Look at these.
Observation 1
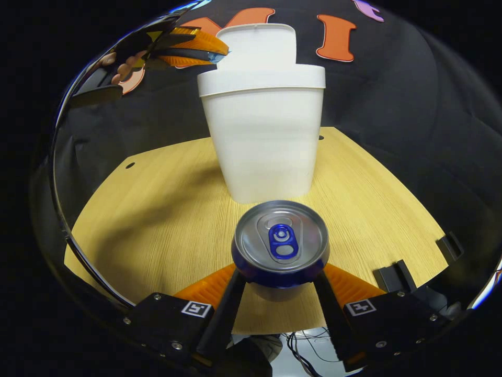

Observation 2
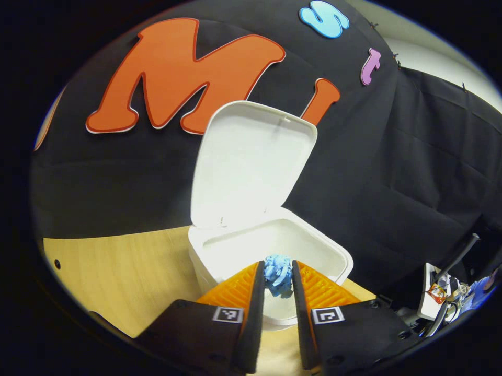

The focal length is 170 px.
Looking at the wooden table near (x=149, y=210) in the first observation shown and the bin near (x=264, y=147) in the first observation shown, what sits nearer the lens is the bin.
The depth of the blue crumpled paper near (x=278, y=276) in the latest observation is 12 cm.
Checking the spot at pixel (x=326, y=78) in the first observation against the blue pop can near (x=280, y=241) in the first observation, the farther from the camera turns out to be the spot at pixel (x=326, y=78) in the first observation.
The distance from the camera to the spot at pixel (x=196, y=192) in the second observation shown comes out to 20 cm.
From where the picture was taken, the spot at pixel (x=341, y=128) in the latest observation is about 58 cm away.
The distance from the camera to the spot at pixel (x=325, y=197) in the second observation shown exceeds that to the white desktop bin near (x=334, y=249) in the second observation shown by 48 cm.
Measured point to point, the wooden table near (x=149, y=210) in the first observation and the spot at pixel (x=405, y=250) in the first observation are 55 cm apart.
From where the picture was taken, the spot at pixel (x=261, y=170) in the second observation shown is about 25 cm away.
